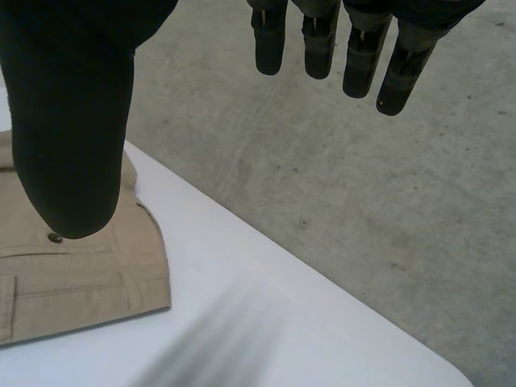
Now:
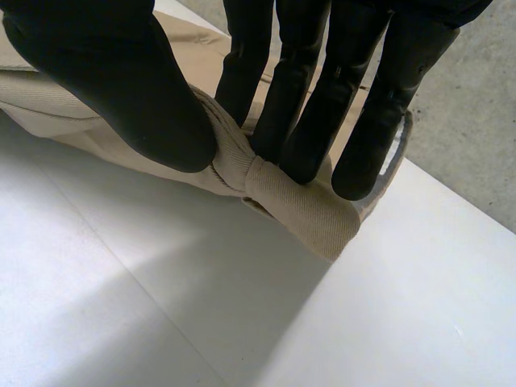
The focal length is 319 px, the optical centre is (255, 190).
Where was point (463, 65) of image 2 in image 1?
[330, 190]
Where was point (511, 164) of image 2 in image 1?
[372, 263]
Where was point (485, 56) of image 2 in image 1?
[343, 185]
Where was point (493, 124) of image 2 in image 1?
[355, 233]
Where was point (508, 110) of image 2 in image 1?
[363, 224]
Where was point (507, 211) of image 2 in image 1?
[375, 299]
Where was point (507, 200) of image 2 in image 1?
[374, 290]
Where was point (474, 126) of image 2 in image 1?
[343, 234]
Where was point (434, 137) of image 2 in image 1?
[317, 242]
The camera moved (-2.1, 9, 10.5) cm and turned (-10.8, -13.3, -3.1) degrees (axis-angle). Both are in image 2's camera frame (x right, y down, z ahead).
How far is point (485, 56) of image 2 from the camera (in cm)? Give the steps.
Same point in image 1: (343, 185)
Lens distortion: small
Corrected for the turn = (343, 185) rotated by (10.8, 13.3, 3.1) degrees = (435, 128)
Parallax in y = 128 - 56 = 72 px
Pixels from centre = 128 - 190 = -62 px
Depth = (focal length * move down - pixels from centre * move ahead) / parallax = (319 * 9 - (-62) * 10.5) / 72 = (2871 - (-651)) / 72 = 3522 / 72 = 48.9 cm
